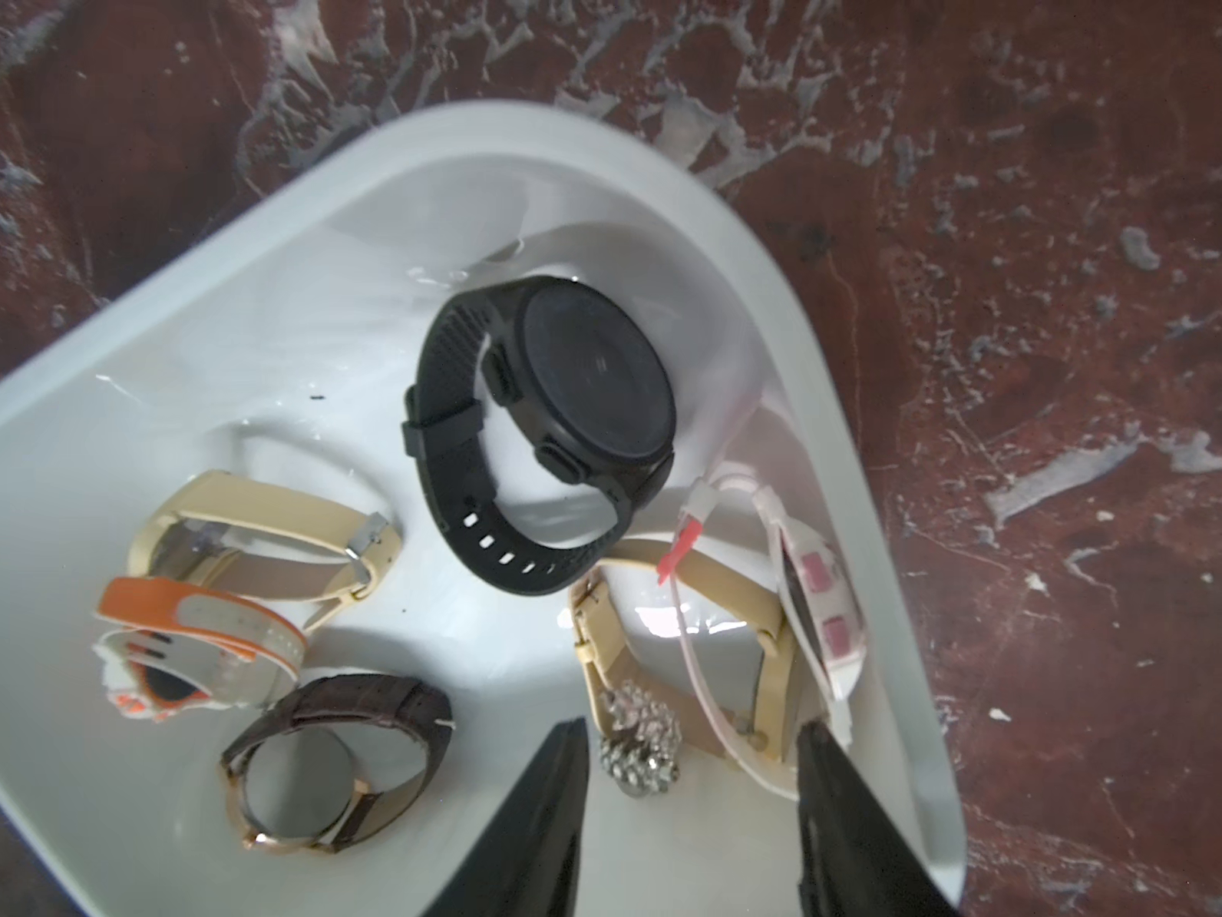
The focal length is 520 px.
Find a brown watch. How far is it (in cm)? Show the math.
Pixel: (326, 811)
Opposite edges: (303, 686), (376, 832)
Size in the image = √((376 − 303)² + (832 − 686)²) = 163 px
Real size ≈ 5.6 cm
Depth = focal length × real size ÷ size in the image = 520 × 5.6 ÷ 163 = 17.9 cm
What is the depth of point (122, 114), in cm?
15.0
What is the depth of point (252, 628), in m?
0.162
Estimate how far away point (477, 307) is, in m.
0.107
